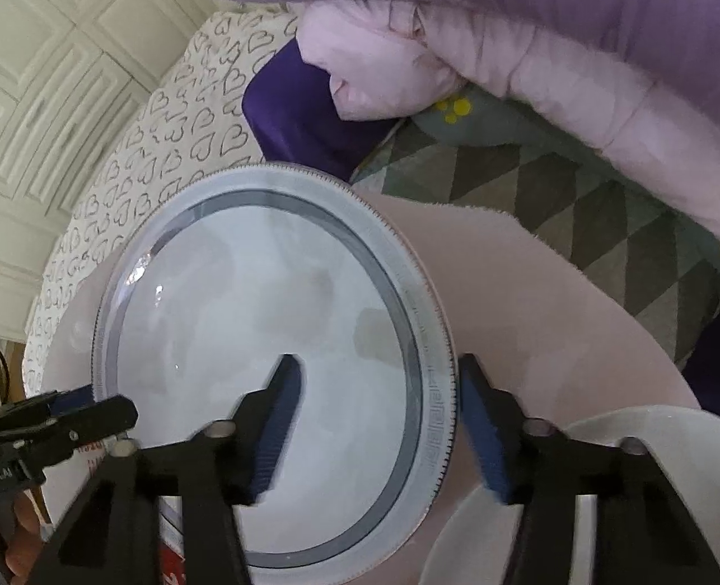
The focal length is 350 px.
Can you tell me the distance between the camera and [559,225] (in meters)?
0.393

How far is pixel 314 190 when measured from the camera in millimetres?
127

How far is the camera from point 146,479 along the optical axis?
0.059 metres

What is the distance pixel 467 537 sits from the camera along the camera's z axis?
11.0cm

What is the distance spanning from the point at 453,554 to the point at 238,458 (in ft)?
0.345

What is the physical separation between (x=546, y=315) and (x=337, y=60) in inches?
12.94

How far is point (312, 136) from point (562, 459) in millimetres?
417

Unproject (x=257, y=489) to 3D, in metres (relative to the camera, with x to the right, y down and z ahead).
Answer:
(-0.023, 0.045, 0.067)

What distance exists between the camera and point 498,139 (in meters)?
0.415

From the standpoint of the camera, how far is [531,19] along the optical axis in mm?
155

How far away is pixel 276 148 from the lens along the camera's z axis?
1.367 ft

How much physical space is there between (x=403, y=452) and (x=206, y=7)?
172.7 cm

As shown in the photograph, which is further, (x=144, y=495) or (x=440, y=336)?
(x=440, y=336)

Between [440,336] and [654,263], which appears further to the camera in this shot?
[654,263]

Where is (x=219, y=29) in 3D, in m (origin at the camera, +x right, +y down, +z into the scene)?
(-0.468, -0.834, 0.804)

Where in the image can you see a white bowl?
[716,485]

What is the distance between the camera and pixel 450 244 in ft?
0.447

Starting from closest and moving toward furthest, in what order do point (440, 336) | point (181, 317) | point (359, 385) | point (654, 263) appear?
point (440, 336)
point (359, 385)
point (181, 317)
point (654, 263)
